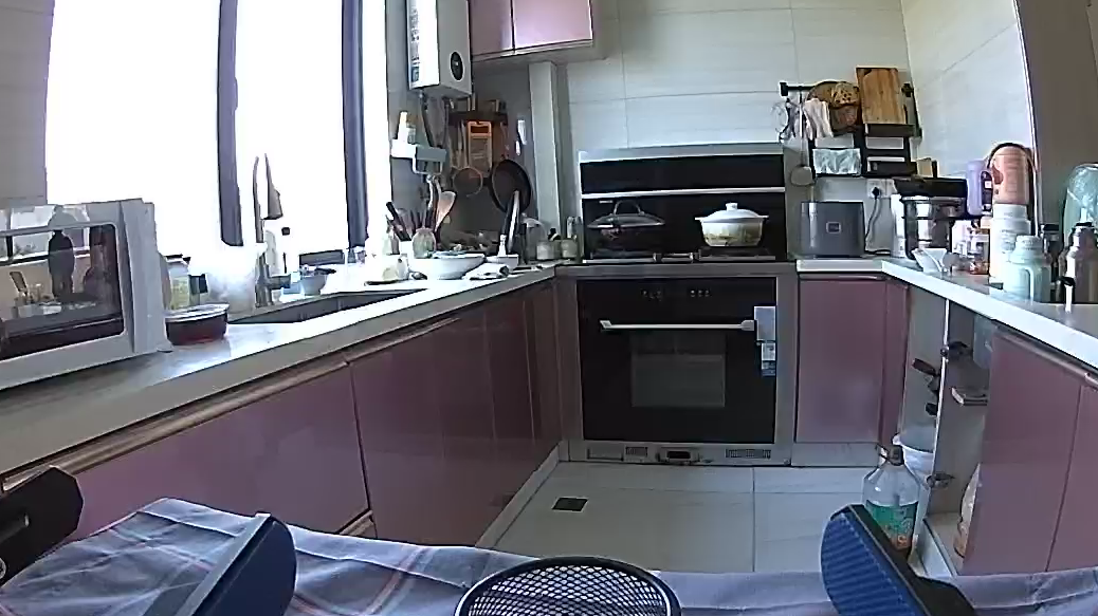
Scanning the photo from its left edge to its right, does the centre come before or after the bottle @ <889, 487>?
Answer: Before.
To centre the microwave @ <60, 287> by extending the frame, which side should I extend, right or left?
Answer: Left.
